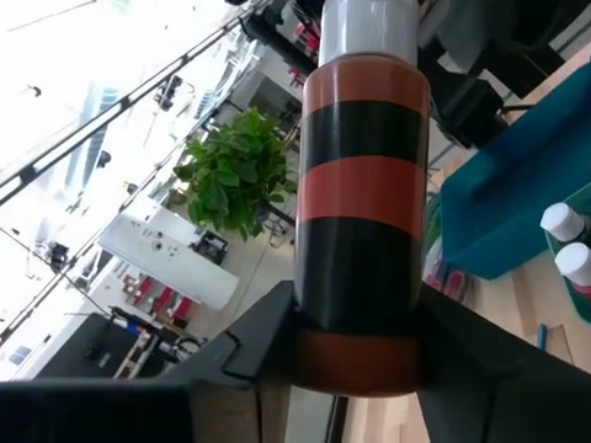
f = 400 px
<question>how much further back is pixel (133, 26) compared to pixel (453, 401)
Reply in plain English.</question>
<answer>That's about 3.78m.</answer>
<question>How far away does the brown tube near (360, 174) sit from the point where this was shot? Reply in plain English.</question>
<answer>0.09m.</answer>
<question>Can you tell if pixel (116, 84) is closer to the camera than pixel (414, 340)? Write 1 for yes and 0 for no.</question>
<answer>0</answer>
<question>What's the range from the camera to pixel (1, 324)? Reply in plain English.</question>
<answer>Maybe 3.93m.</answer>
